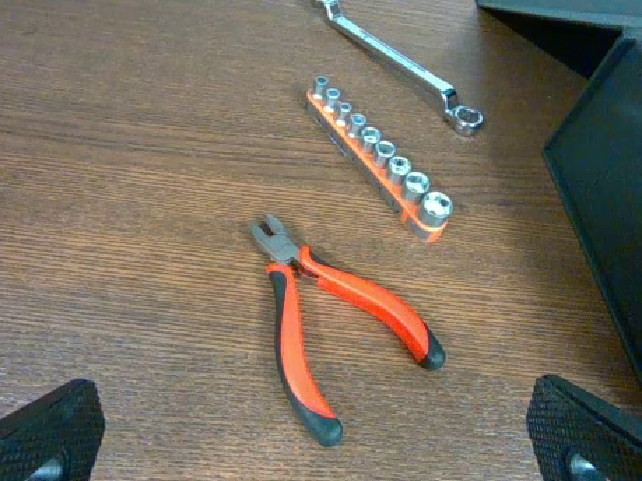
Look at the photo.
The orange pliers are how far from the camera, in m? If something is missing from the image, reply "unknown".
Answer:
about 0.207 m
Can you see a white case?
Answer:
no
